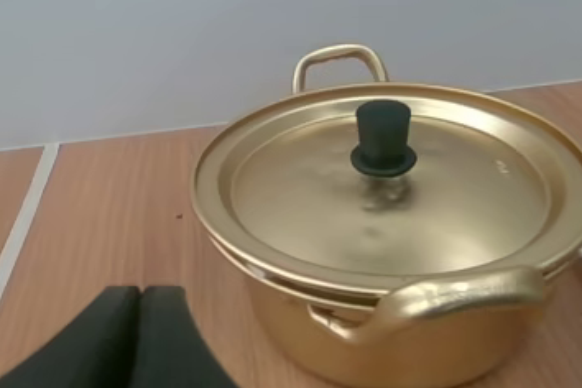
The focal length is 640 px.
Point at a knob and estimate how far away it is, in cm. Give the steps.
Pixel: (382, 153)
Edges: (383, 101), (383, 176)
Span in the image = 176 − 101 = 75 px
Actual span ≈ 3.2 cm
Depth = focal length × actual span / span in the image = 640 × 3.2 / 75 = 27.3 cm
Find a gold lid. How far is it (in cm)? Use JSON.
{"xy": [502, 191], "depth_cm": 26.0}
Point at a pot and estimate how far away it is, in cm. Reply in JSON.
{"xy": [403, 221], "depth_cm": 24.9}
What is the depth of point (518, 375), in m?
0.267
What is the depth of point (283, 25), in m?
0.462
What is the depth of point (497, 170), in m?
0.273
